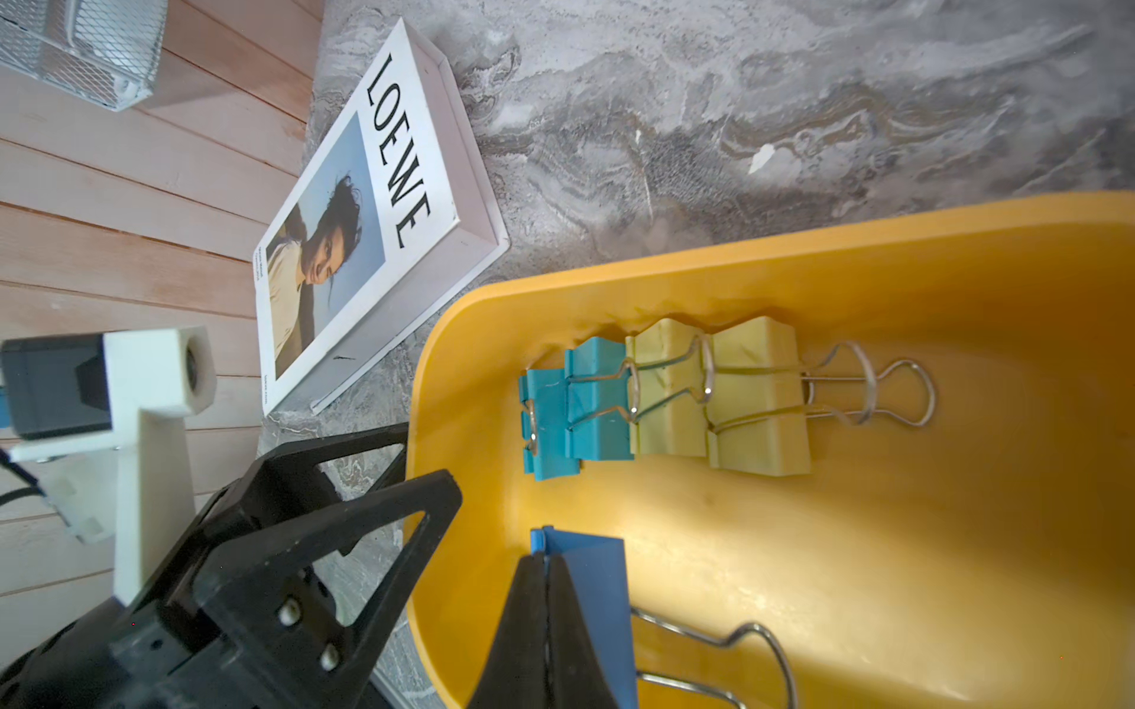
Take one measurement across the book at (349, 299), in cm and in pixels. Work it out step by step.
True size ≈ 27.5 cm
Edges: (281, 409), (465, 113)
Apparent size = √((465 - 281)² + (409 - 113)²) = 349 px
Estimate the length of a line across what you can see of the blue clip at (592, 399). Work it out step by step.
True size ≈ 3.0 cm
Edges: (567, 400), (628, 398)
Apparent size = √((628 - 567)² + (400 - 398)²) = 61 px
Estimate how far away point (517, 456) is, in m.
0.222
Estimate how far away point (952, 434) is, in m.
0.127
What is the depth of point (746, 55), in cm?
17.7
